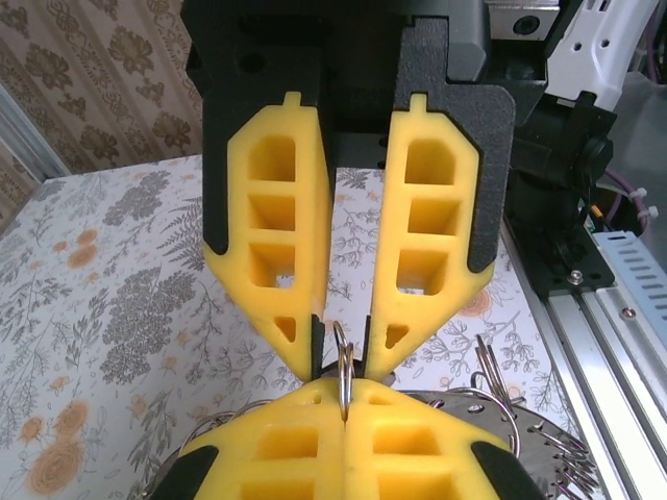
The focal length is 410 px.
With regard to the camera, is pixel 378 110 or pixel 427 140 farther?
pixel 378 110

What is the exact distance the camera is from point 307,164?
92 millimetres

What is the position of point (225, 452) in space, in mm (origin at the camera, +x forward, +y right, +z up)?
(63, -17, -31)

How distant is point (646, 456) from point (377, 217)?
32.9 centimetres

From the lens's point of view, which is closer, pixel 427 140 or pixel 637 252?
pixel 427 140

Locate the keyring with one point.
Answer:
(345, 345)

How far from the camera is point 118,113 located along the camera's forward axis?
686 mm

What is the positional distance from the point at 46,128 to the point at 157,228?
35.6cm

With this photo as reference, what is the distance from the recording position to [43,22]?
583 millimetres

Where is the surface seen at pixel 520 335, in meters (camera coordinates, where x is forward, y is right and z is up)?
(0.359, 0.163, -0.076)

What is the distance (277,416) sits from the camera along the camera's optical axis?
0.241 feet

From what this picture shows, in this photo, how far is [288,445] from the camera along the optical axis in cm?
7.4

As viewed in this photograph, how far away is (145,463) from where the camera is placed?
1.111 ft

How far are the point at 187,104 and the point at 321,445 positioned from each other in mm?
715

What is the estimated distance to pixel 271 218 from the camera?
10.1 cm

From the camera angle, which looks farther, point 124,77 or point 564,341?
point 124,77

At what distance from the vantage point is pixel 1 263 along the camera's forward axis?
1.859 ft

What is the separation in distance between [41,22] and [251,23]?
695 mm
